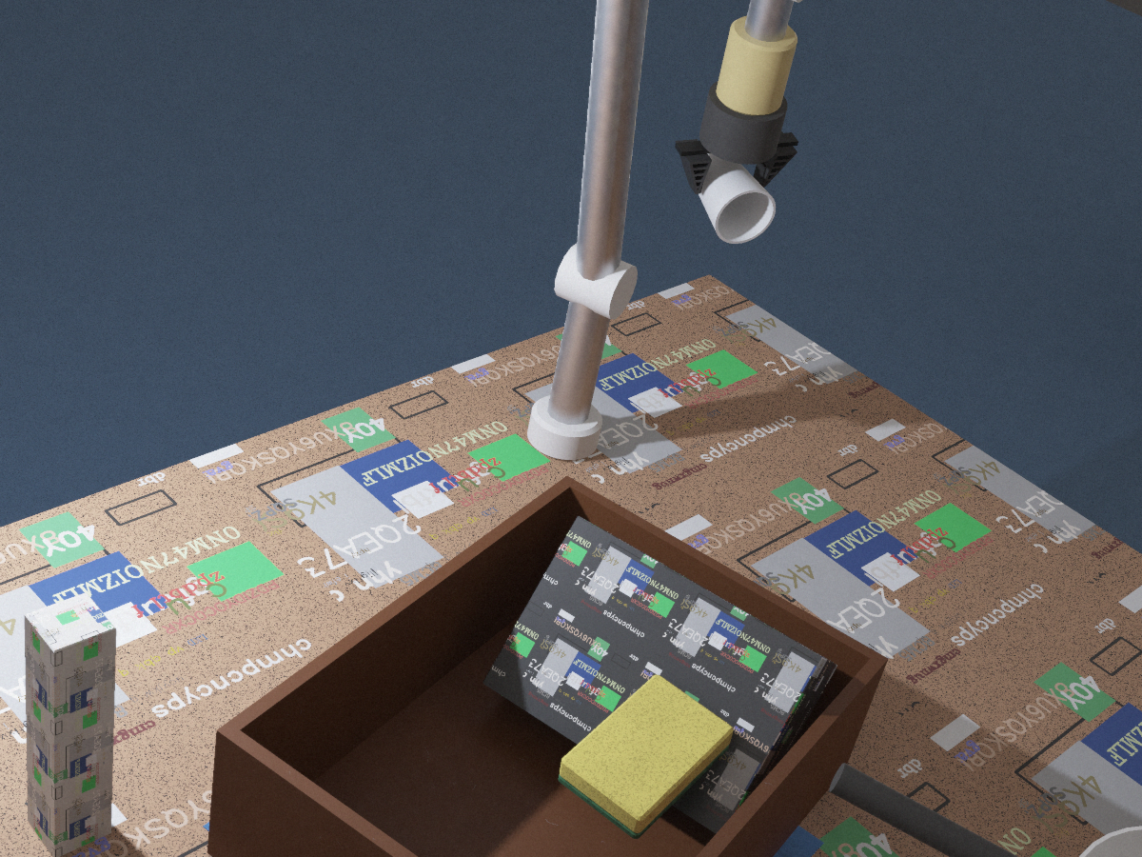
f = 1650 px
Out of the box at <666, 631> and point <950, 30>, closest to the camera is the box at <666, 631>.
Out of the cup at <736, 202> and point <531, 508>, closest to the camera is point <531, 508>.
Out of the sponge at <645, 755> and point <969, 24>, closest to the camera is the sponge at <645, 755>.
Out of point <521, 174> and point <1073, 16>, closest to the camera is point <521, 174>.
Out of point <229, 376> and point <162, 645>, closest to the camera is point <162, 645>.
